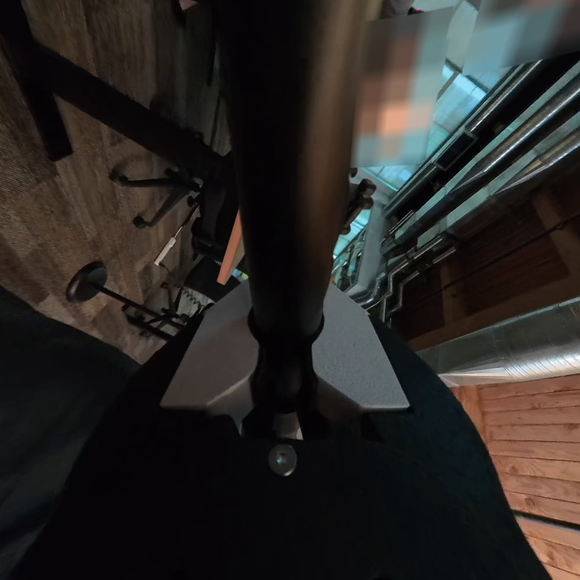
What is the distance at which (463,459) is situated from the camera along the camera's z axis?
0.175ft

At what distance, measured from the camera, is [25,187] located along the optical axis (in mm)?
777

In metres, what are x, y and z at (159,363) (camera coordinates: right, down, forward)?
(-0.041, 0.023, 0.076)

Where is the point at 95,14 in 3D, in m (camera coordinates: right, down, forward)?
(-0.574, -0.812, 0.717)

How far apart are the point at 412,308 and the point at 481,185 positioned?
205.9 cm

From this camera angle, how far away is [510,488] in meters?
2.012

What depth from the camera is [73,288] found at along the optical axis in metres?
1.199

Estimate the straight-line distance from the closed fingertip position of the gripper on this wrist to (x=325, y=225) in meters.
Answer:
0.097

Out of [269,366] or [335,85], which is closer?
[335,85]

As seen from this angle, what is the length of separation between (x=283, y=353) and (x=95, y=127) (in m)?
1.248

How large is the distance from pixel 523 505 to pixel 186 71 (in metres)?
3.671

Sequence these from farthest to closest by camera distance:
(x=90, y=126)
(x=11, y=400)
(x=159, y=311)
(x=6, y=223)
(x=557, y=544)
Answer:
(x=159, y=311) → (x=557, y=544) → (x=90, y=126) → (x=6, y=223) → (x=11, y=400)

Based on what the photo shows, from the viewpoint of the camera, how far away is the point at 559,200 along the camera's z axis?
285.7cm

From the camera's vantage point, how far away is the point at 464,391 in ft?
8.543

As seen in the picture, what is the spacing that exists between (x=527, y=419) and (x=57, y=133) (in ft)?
11.626

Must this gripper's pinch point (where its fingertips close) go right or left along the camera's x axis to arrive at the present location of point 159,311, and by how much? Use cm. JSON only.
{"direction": "left", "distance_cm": 144.1}

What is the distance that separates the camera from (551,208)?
2606 mm

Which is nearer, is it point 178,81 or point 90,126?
point 90,126

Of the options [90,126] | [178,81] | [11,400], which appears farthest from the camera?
[178,81]

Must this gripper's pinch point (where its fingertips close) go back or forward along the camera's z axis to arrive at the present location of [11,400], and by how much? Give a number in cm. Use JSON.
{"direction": "forward", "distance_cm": 4.5}

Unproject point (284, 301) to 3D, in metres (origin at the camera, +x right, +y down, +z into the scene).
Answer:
(-0.002, 0.003, 0.069)

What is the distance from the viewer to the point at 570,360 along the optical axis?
1454 millimetres

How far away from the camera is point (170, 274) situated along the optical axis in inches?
95.88

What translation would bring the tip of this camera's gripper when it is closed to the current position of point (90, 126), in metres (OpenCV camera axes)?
(-0.720, -0.576, 0.726)

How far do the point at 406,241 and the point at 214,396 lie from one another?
17.186 ft

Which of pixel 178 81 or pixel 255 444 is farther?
pixel 178 81

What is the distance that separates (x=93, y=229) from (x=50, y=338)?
3.799 ft
